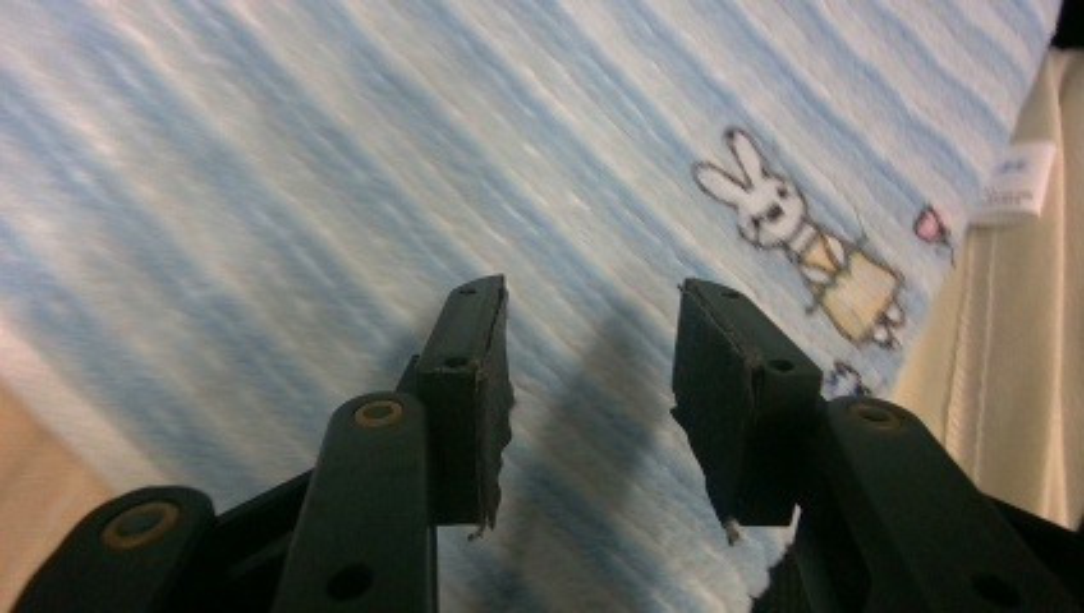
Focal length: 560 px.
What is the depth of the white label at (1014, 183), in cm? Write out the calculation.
Physical size ≈ 1.5 cm
Opposite edges: (992, 173), (1043, 197)
Apparent size = √((1043 - 992)² + (197 - 173)²) = 56 px
Depth = focal length · physical size / apparent size = 560 · 1.5 / 56 = 15.0 cm
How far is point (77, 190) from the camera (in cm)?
11.1
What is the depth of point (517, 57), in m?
0.12
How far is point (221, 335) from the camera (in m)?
0.11
